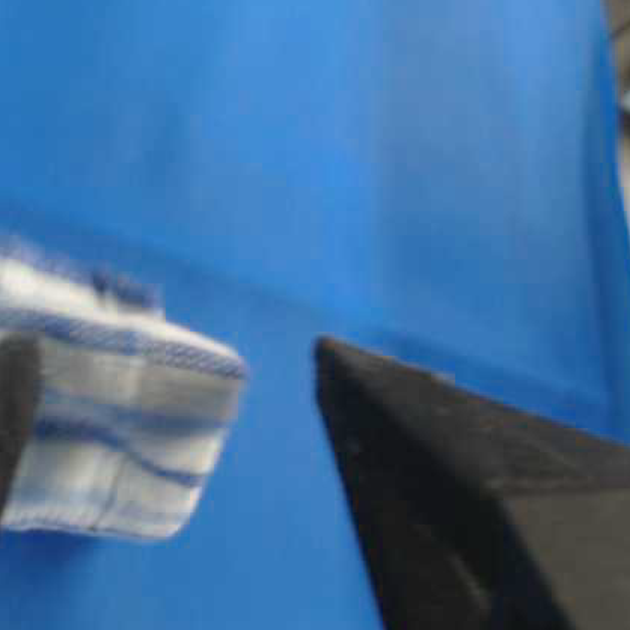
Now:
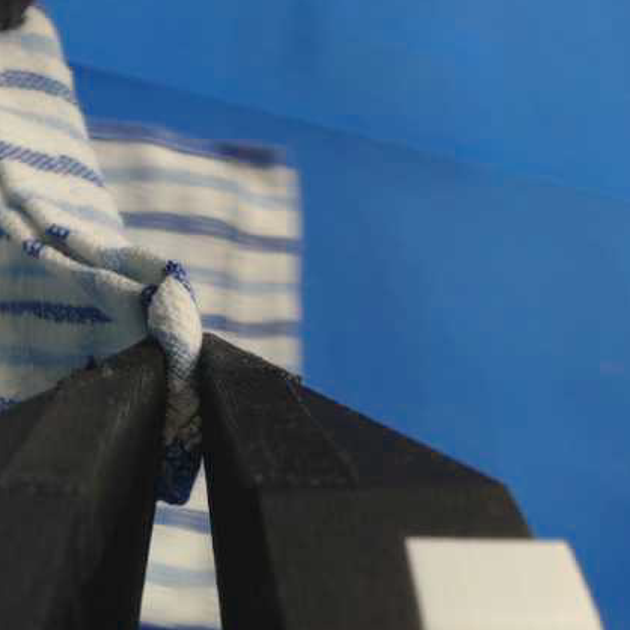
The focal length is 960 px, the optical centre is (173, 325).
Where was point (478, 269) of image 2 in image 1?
hidden
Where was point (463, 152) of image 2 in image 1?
[345, 302]
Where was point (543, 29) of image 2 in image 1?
[448, 166]
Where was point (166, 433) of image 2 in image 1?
on the gripper
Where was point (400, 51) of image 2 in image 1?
[293, 177]
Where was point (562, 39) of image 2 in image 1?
[466, 180]
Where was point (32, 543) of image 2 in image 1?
on the gripper
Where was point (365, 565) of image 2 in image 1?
on the gripper
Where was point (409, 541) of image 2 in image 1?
on the gripper
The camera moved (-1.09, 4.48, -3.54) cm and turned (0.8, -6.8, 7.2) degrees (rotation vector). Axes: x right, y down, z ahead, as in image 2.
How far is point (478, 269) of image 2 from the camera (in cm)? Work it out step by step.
In image 1: hidden, so can't triangulate
Estimated depth ≈ 29.2 cm
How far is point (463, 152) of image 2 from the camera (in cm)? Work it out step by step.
In image 1: (345, 302)
Lens distortion: small
Corrected for the turn = (345, 302) rotated by (-0.8, 6.8, -7.2) degrees = (462, 286)
Shift in y = 286 - 152 = 134 px
Pixels from centre = 286 - 325 = -39 px
Depth = (focal length * move down - pixels from centre * move ahead) / shift = (960 * 4.48 - (-39) * (-3.54)) / 134 = (4300.8 - 138.06) / 134 = 4162.74 / 134 = 31.1 cm
